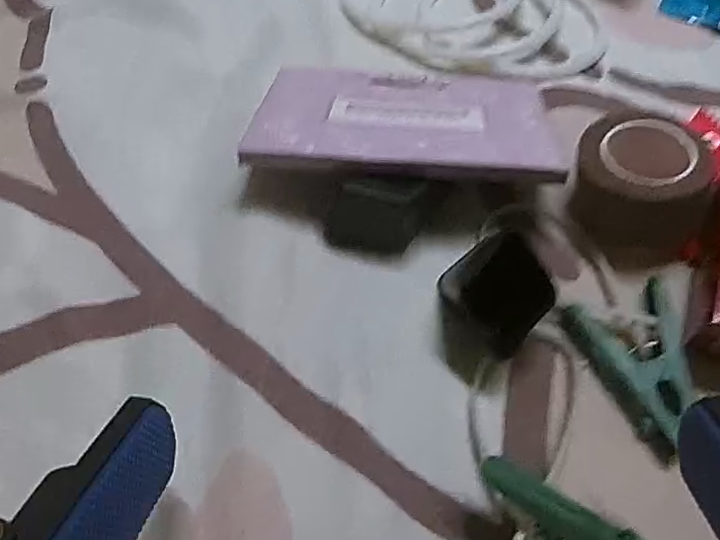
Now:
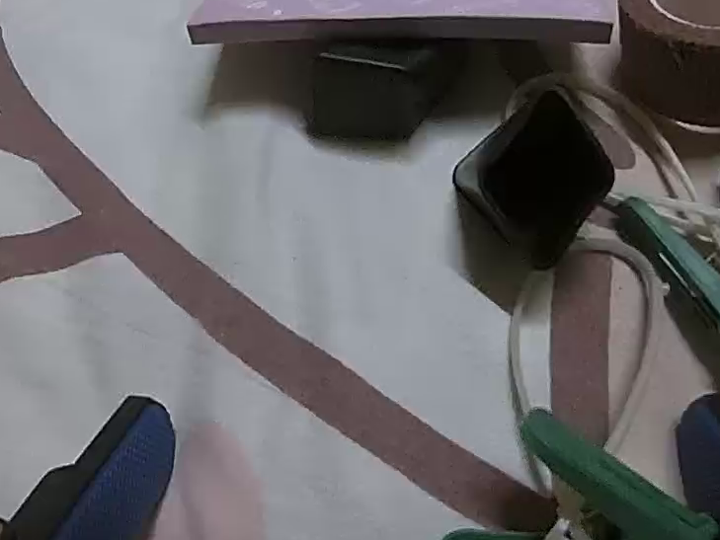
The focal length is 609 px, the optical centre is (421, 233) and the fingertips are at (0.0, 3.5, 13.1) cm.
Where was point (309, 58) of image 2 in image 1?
[330, 180]
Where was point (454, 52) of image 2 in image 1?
[443, 183]
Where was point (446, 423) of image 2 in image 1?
[424, 470]
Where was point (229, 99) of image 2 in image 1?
[259, 200]
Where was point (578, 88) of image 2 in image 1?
[538, 216]
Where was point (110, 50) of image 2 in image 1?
[154, 146]
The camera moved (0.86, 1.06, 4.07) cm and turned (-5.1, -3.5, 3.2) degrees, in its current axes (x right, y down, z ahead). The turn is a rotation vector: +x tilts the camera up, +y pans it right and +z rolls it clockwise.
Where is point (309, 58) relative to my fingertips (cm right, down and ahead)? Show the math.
In image 1: (330, 180)
Lens distortion: too large to triangulate
Estimated depth ~ 14.6 cm
Right of the camera ~ -2.8 cm
Down from the camera ~ -4.4 cm
From the fingertips = (right, down, depth) - fingertips = (-2.8, -4.4, 14.6) - (0.0, 3.5, 13.1) = (-2.8, -7.9, 1.5) cm
Would the fingertips close on that exact spot? no
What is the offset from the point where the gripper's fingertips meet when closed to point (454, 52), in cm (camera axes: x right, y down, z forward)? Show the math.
In image 1: (443, 183)
Lens distortion: too large to triangulate
Estimated depth ~ 13.8 cm
Right of the camera = (x - centre x) * depth / focal length = (454 - 421) * 13.8 / 609 = 0.7 cm
Down from the camera = (y - centre y) * depth / focal length = (52 - 233) * 13.8 / 609 = -4.1 cm
From the fingertips = (right, down, depth) - fingertips = (0.7, -4.1, 13.8) - (0.0, 3.5, 13.1) = (0.7, -7.6, 0.7) cm
Would the fingertips close on that exact spot? no
